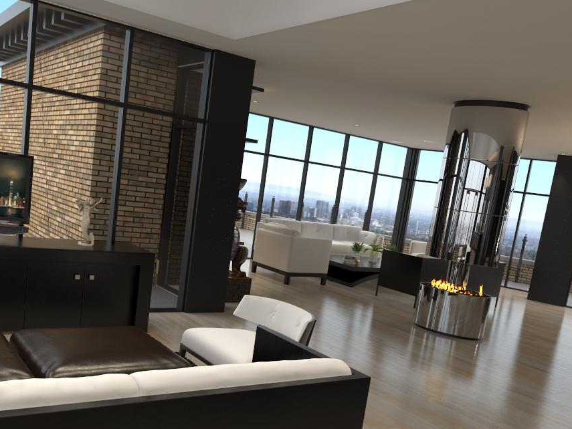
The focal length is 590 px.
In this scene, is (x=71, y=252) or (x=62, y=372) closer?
(x=62, y=372)

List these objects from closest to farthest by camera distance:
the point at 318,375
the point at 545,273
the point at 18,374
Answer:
the point at 318,375
the point at 18,374
the point at 545,273

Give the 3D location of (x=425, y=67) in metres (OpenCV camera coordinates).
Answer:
(1.29, -1.34, 5.69)

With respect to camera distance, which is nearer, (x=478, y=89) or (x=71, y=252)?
(x=71, y=252)

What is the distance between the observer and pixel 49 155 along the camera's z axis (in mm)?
5385

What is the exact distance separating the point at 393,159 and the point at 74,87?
30.3ft

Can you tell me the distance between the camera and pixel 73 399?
1.74 metres

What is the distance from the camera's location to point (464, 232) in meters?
6.93

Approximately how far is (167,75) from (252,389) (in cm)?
450

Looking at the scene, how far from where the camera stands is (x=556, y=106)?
6.70 m

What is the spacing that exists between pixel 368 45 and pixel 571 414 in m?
3.46

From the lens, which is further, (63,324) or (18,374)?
(63,324)

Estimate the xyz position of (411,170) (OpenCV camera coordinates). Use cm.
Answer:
(286, -100, 1384)

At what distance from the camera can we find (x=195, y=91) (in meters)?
6.17

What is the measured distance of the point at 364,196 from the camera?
1323 cm

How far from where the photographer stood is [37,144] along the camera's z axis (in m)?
5.32

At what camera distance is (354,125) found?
11.0 metres

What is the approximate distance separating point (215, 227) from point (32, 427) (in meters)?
4.78

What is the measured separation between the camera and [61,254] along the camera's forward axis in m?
4.76

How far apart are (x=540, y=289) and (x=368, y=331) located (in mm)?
5943

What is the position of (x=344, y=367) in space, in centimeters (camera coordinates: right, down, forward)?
(25, 64, 244)

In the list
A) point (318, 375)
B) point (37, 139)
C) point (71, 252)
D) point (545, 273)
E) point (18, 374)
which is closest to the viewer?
point (318, 375)

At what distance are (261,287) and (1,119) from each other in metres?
4.43
